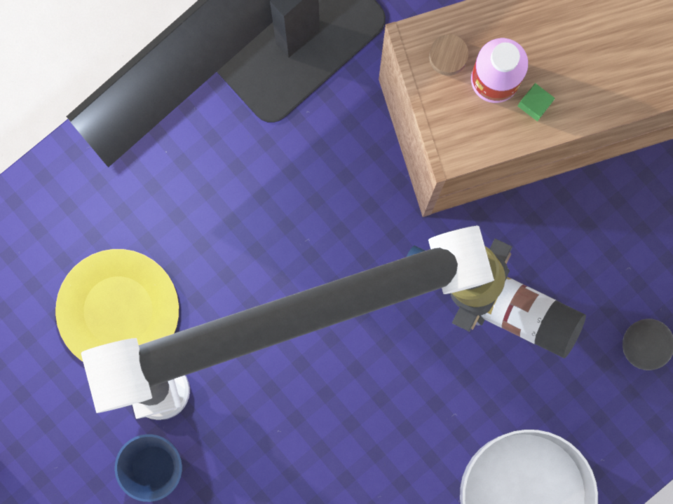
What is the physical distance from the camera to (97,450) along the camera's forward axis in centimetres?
269.5

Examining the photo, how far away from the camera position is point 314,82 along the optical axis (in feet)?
8.956

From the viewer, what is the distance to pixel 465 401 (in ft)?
8.865

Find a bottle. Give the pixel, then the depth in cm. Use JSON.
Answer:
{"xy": [499, 70], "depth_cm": 224.2}

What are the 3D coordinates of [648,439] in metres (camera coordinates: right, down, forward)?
(0.407, 0.244, 2.698)

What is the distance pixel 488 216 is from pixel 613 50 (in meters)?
0.412

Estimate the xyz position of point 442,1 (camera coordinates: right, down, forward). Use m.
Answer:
(0.140, -0.333, 2.750)

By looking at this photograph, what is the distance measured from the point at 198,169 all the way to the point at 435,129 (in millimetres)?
468

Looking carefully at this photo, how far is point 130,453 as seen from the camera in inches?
104.61

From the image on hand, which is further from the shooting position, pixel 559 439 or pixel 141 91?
pixel 559 439

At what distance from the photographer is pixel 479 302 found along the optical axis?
240.5 cm

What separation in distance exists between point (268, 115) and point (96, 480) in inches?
20.78

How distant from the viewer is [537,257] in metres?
2.719

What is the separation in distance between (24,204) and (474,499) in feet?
2.314

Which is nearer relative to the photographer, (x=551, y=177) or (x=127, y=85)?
(x=127, y=85)

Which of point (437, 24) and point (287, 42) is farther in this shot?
point (287, 42)

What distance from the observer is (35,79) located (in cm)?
347.0

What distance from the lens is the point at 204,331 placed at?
2.144 meters

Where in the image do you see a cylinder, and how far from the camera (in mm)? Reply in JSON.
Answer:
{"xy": [449, 54], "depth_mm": 2354}
